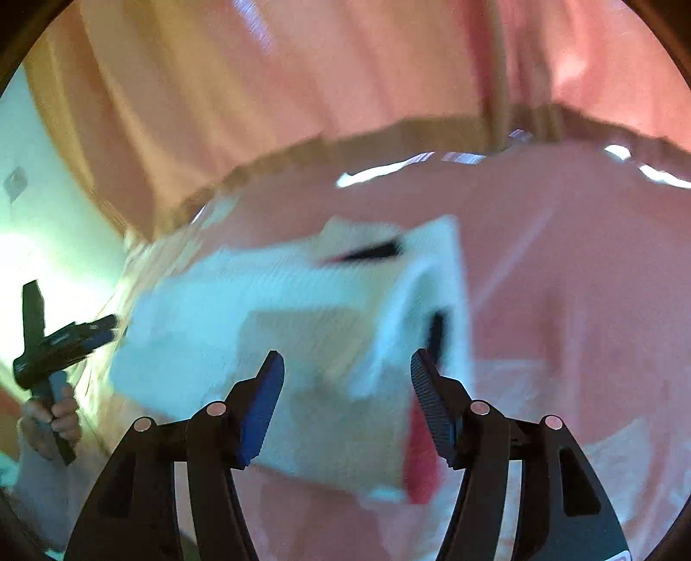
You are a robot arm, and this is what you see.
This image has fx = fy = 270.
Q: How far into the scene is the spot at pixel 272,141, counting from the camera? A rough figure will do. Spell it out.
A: forty-five centimetres
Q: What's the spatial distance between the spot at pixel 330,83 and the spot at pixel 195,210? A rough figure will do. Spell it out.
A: forty-eight centimetres
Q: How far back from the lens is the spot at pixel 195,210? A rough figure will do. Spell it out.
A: fifty-nine centimetres
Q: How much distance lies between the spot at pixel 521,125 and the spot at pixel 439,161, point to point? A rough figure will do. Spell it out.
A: seventeen centimetres
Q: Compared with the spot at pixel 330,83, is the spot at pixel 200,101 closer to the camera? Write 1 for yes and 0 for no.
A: 0
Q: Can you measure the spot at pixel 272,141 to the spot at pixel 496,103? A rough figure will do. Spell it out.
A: forty-one centimetres
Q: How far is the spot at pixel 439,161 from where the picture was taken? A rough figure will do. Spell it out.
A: thirty-eight centimetres
